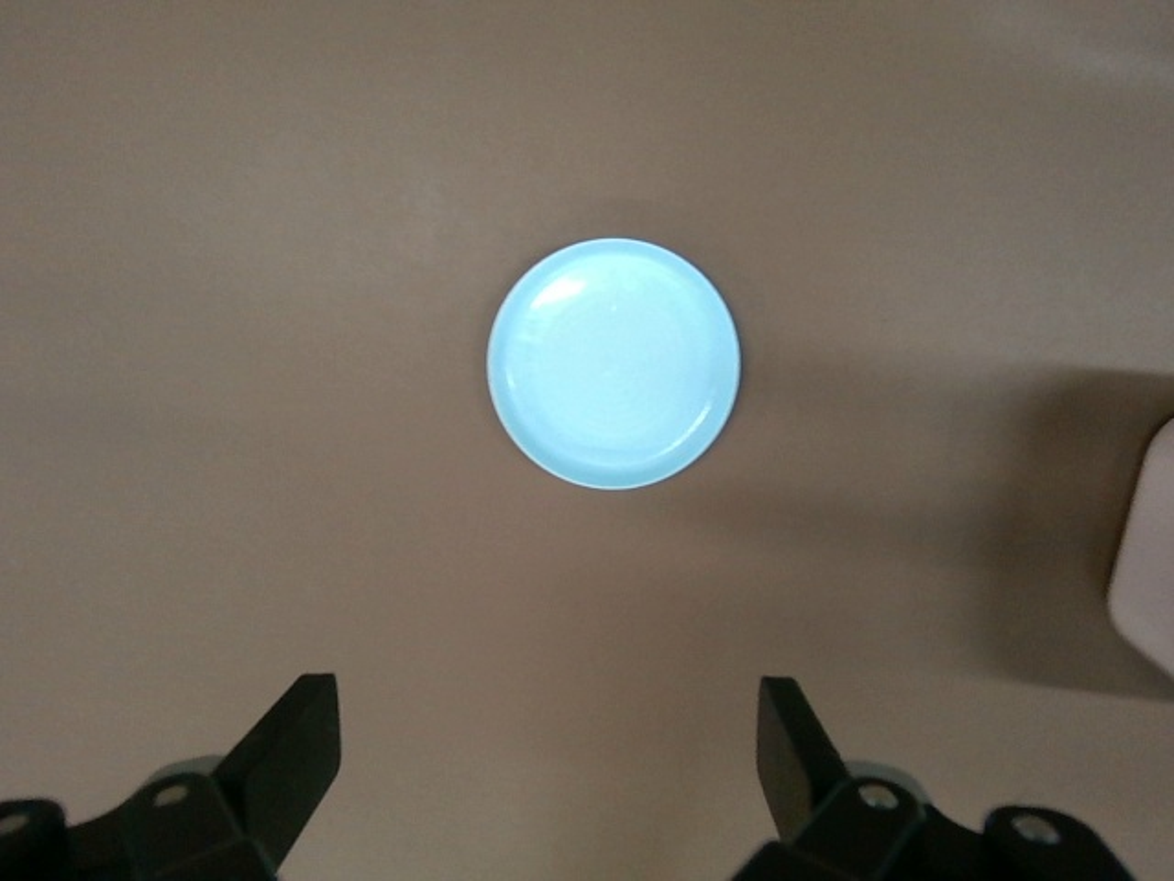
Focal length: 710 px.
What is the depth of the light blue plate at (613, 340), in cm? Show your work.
Physical size ≈ 18.6 cm
Edges: (613, 239), (613, 489)
Size in pixels = 489 − 239 = 250 px
Depth = focal length × physical size / size in pixels = 710 × 18.6 / 250 = 52.8 cm
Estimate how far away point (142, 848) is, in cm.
9.3
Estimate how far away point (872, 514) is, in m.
0.557
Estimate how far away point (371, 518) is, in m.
0.580
